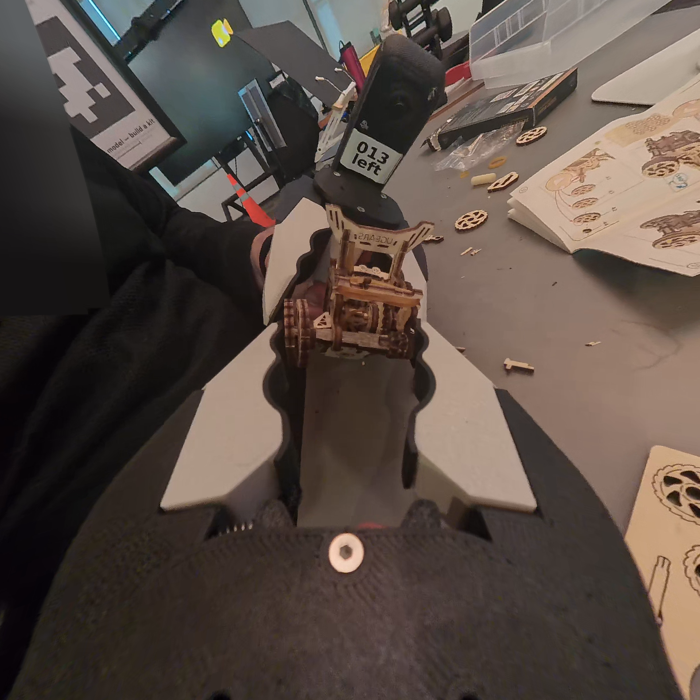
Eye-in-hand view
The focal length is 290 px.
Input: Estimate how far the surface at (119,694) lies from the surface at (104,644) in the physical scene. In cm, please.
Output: 0.7 cm
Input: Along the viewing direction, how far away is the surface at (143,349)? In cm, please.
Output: 21.7 cm from the camera.
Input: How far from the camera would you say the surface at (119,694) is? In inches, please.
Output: Approximately 1.4 in.
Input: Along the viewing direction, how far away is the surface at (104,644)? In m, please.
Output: 0.040 m.
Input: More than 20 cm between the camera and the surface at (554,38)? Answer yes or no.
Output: yes
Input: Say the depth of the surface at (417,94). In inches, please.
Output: The surface at (417,94) sits about 6.8 in away.
